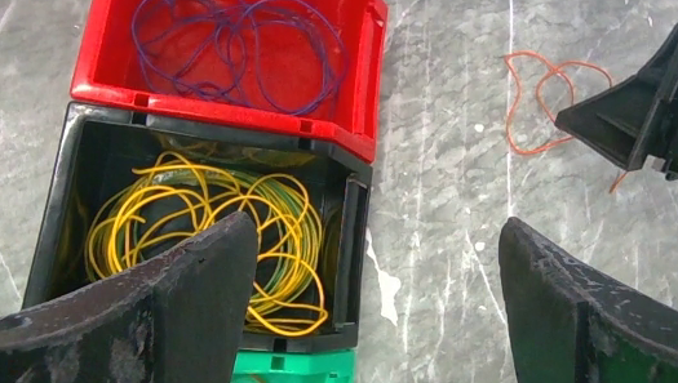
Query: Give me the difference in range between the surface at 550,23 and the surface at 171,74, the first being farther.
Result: About 3.4 inches.
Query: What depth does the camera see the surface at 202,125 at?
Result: About 12.3 inches.
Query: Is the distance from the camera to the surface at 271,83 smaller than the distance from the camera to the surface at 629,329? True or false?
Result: False.
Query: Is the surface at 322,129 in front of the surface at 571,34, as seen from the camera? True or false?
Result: True.
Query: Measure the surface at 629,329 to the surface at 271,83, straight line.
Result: About 14.0 inches.
